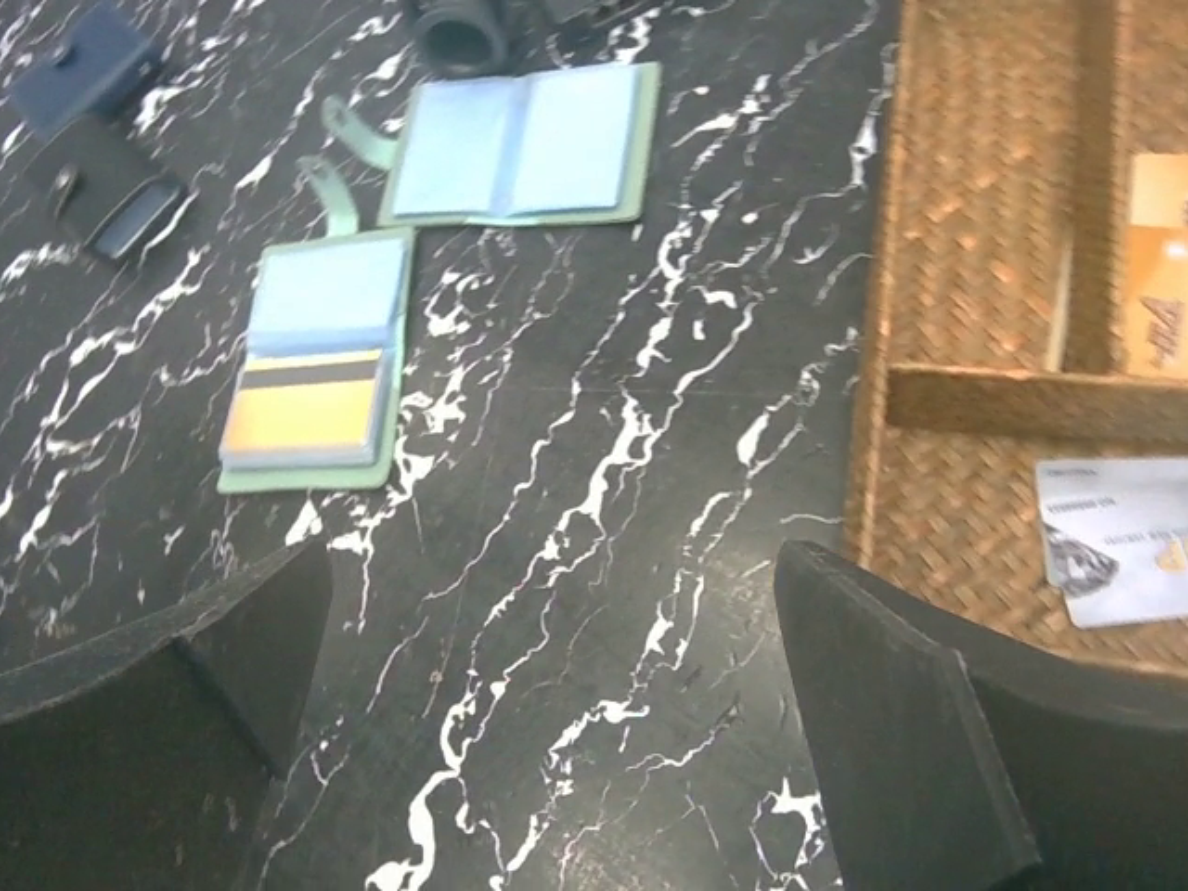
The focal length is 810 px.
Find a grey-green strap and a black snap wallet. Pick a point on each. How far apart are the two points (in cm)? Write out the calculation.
Grey-green strap: pixel (355, 134), depth ~ 48.3 cm
Black snap wallet: pixel (116, 195), depth ~ 51.3 cm
Difference across the image ~ 16.4 cm
Depth difference = 51.3 - 48.3 = 3.0 cm
Distance = sqrt(difference across the image**2 + depth difference**2) = sqrt(16.4**2 + 3.0**2) = 16.7 cm
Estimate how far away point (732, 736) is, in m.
0.343
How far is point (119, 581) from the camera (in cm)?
45.4
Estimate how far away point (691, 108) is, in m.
0.450
